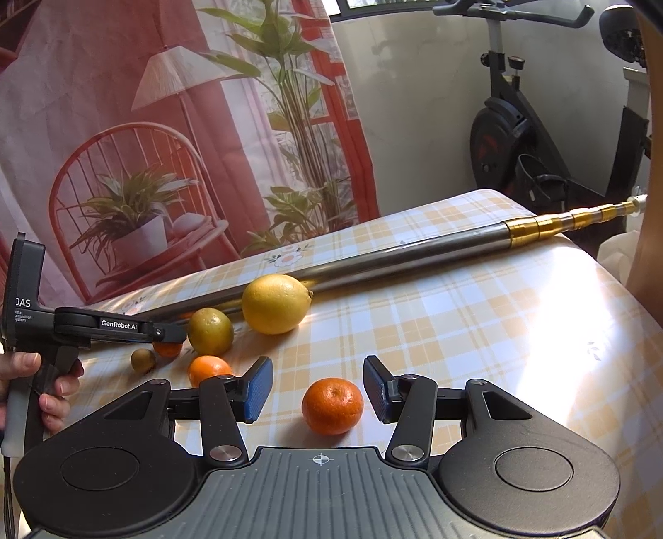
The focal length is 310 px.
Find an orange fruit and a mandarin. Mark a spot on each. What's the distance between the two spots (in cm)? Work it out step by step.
Orange fruit: pixel (168, 349), depth ~ 29.6 cm
Mandarin: pixel (332, 405), depth ~ 17.9 cm
Offset across the image ~ 16.7 cm
Depth offset = 29.6 - 17.9 = 11.7 cm
Distance = sqrt(offset across the image**2 + depth offset**2) = sqrt(16.7**2 + 11.7**2) = 20.4 cm
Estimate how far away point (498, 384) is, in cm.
17.9
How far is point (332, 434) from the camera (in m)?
0.181
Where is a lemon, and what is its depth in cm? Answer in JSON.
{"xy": [277, 304], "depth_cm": 26.4}
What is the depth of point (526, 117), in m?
0.664
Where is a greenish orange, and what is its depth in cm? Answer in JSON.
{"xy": [210, 332], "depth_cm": 27.5}
